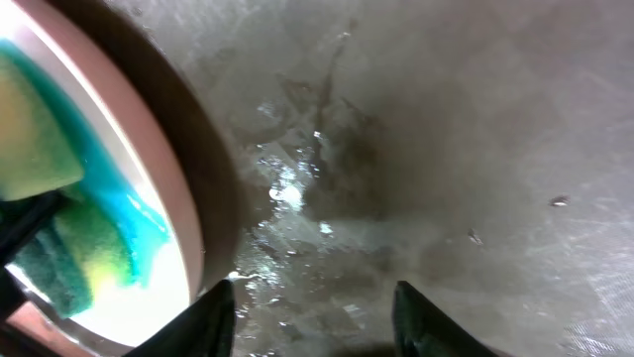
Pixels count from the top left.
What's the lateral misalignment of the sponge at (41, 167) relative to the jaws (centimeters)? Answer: Left by 10.4 centimetres
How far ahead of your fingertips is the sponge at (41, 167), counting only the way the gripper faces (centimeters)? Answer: 3.9 centimetres
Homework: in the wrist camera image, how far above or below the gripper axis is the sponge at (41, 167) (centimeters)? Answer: Up by 2.4 centimetres
